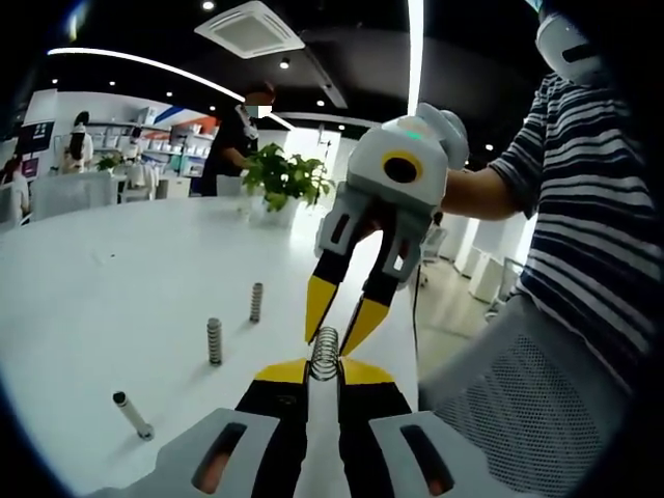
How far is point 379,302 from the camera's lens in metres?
0.15

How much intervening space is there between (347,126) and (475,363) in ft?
19.40

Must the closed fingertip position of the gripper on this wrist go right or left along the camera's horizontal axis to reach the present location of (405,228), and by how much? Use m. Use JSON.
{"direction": "right", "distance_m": 0.058}

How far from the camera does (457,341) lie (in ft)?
6.11

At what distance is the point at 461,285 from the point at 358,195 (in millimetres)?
4405

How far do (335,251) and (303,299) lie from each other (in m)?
0.23

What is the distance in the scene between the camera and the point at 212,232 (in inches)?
22.86

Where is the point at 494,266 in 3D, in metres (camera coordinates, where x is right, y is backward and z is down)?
(2.842, -3.012, 0.154)

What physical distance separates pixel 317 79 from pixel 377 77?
1.10 meters

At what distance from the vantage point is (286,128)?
508.4 cm

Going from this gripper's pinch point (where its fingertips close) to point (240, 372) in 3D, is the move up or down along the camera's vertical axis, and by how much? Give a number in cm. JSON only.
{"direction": "down", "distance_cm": 6.2}

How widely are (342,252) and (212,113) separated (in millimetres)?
5823

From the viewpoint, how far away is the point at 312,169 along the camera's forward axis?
79.5cm

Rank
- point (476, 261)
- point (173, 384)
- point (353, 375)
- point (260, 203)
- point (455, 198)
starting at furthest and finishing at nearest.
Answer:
point (476, 261) → point (260, 203) → point (455, 198) → point (173, 384) → point (353, 375)

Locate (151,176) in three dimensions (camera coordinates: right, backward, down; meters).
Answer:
(-2.046, -1.786, -0.925)

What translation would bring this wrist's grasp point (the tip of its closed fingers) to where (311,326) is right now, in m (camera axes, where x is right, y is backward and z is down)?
(-0.016, -0.033, -0.010)

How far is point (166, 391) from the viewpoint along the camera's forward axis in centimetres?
13.2

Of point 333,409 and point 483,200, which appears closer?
point 333,409

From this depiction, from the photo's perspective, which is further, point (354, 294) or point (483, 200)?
point (354, 294)

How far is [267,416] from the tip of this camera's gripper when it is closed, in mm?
67

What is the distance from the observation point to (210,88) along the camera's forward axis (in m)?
3.21

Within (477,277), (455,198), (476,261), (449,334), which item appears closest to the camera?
(455,198)

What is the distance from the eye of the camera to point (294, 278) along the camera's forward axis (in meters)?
0.44

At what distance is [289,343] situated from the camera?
0.26 metres

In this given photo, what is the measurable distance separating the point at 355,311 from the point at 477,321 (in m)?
3.11

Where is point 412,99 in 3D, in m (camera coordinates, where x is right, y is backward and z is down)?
(1.342, -2.697, -2.565)
